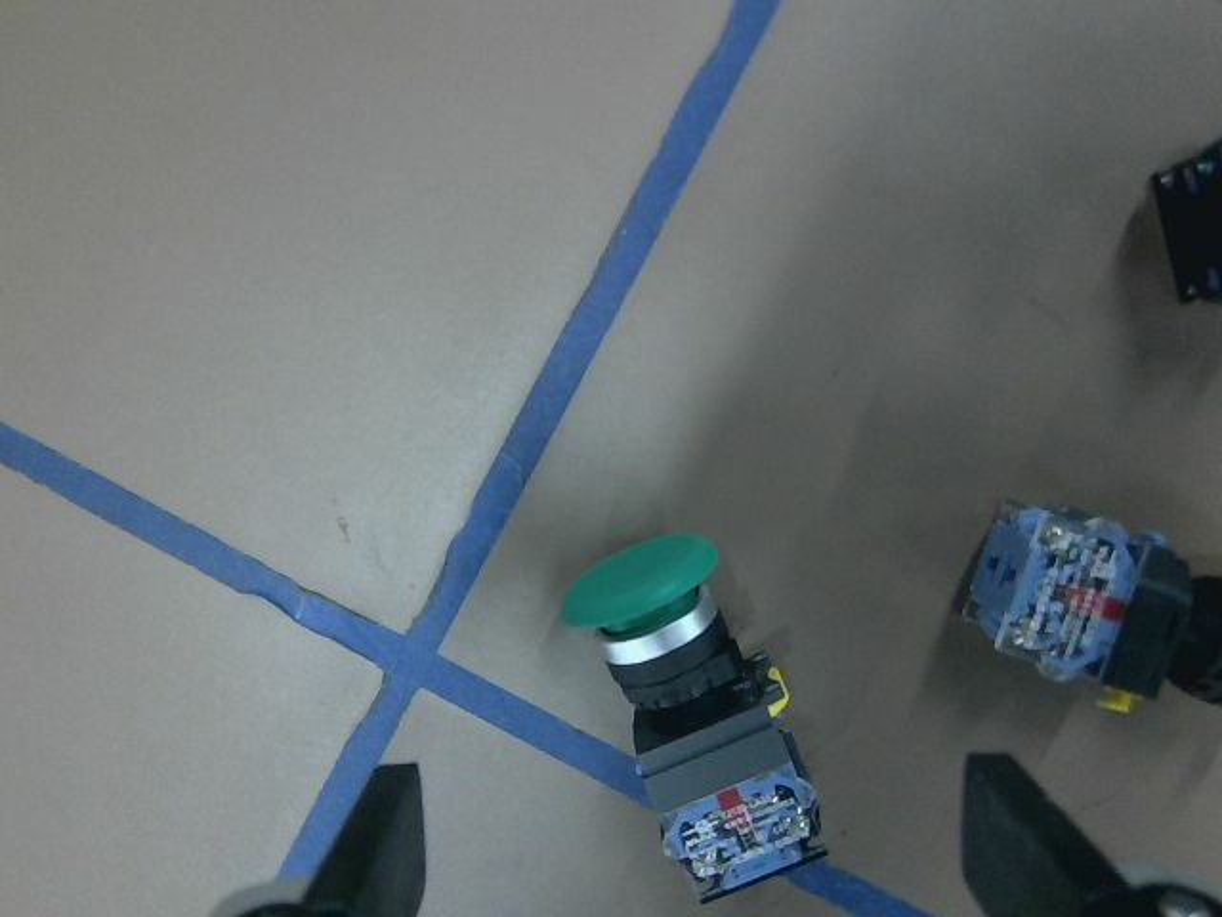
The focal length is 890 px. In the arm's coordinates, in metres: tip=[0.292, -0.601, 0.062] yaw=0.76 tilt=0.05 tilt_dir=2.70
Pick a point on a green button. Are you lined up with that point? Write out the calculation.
Green button: pixel (671, 631)
Spot straight below the gripper: (676, 706)
Offset right in the picture ~ -0.001 m
Offset up in the picture ~ 0.018 m
Picture right, in the arm's axes = (cos(yaw), sin(yaw)) = (cos(0.76), sin(0.76)) = (0.725, 0.689)
Picture up, in the arm's axes = (-sin(yaw), cos(yaw)) = (-0.689, 0.725)
Move = offset right * picture right + offset up * picture up = -0.001 * (0.725, 0.689) + 0.018 * (-0.689, 0.725) = (-0.013, 0.012) m
Goal = tip + move = (0.292, -0.601) + (-0.013, 0.012) = (0.279, -0.589) m
Distance to move = sqrt((-0.013)**2 + 0.012**2) = 0.018 m
Lined up (within 0.02 m)? 0.018 < 0.02, so yes
